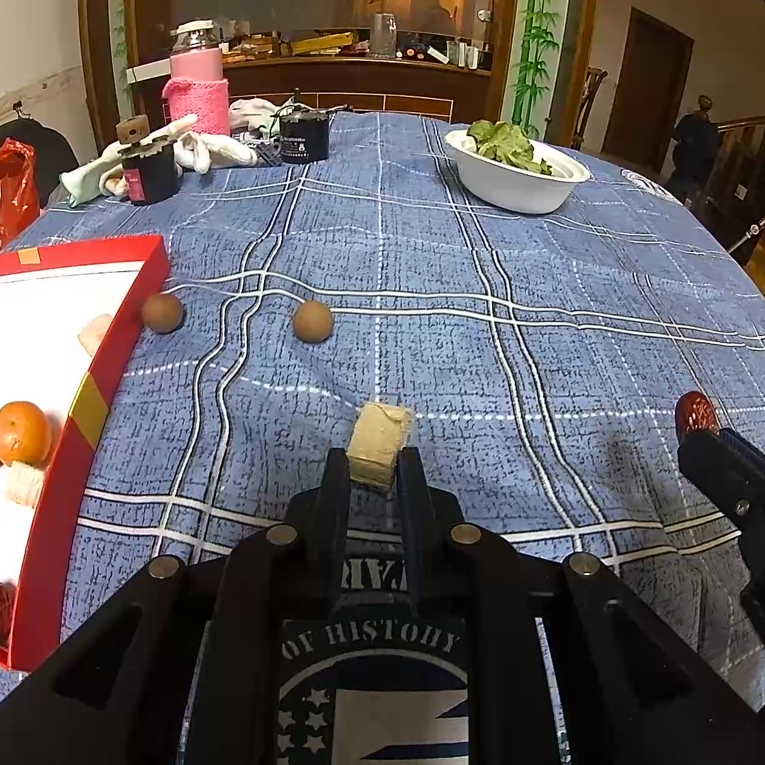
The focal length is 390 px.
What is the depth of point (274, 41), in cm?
92.5
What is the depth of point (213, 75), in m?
0.352
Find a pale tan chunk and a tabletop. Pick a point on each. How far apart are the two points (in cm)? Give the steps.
Pale tan chunk: at (380, 444), depth ≈ 11.6 cm
Tabletop: at (581, 297), depth ≈ 24.9 cm
Offset in the image plane ≈ 16.3 cm
Depth offset = 24.9 - 11.6 = 13.3 cm
Total distance = sqrt(offset in the image plane^2 + depth offset^2) = sqrt(16.3^2 + 13.3^2) = 21.0 cm
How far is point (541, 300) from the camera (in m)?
0.244
